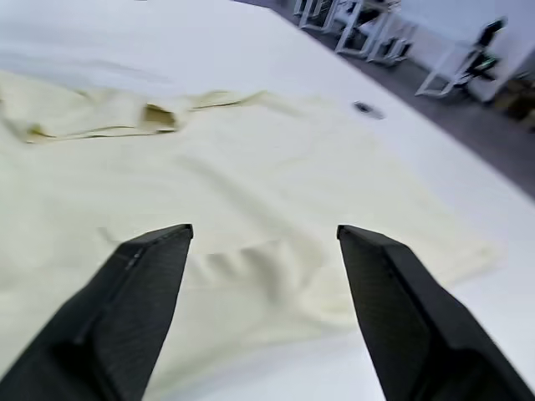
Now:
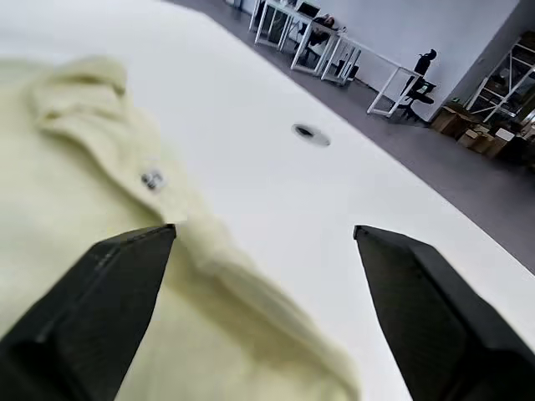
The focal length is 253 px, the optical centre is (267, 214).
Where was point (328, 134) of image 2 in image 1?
[386, 111]
